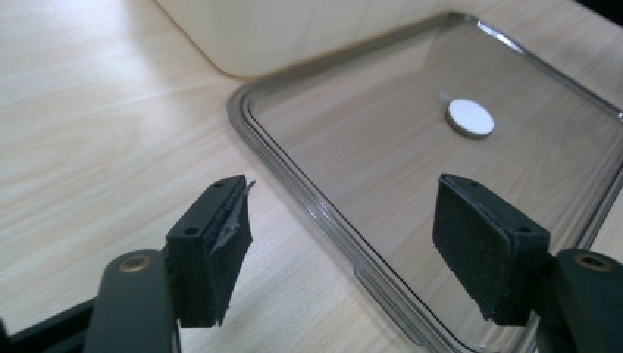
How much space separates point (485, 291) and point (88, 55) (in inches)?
9.65

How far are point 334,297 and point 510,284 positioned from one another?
0.093 metres

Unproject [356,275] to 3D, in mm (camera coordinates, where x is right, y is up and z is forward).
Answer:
(22, -49, 158)

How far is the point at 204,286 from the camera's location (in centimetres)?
6.2

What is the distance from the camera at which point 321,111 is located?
21.7 cm

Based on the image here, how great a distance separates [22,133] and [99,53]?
71mm

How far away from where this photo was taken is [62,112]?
0.572 feet

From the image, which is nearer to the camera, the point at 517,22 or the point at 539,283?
the point at 539,283

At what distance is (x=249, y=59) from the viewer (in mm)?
199

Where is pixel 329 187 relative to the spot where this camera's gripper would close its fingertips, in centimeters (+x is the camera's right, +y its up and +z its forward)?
(0.1, 0.1, 7.1)

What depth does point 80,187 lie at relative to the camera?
0.154 metres

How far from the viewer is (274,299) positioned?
144 millimetres

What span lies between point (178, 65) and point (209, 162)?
3.25 inches

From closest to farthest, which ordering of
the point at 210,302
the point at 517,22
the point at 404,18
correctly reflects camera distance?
the point at 210,302, the point at 404,18, the point at 517,22

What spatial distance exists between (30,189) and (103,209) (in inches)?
1.37

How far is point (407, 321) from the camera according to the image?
15.1 centimetres

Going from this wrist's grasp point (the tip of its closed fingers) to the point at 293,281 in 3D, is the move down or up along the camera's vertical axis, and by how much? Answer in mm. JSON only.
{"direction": "down", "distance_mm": 42}

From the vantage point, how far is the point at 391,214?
0.599 feet

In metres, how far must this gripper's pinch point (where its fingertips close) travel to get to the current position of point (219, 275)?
0.057

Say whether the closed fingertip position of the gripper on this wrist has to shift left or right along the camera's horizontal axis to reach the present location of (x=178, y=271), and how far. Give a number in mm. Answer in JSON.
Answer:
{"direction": "left", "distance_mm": 35}

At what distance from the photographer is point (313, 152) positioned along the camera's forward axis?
0.642 ft

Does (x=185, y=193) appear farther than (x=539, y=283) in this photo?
Yes

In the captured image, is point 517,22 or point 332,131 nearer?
point 332,131

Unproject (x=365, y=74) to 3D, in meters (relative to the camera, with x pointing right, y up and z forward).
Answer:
(0.042, 0.080, 0.250)

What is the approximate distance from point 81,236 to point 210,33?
0.432 ft

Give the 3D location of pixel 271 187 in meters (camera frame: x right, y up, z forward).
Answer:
(-0.022, -0.006, 0.176)

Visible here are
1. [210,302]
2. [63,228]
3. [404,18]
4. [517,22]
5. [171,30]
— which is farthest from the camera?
[517,22]
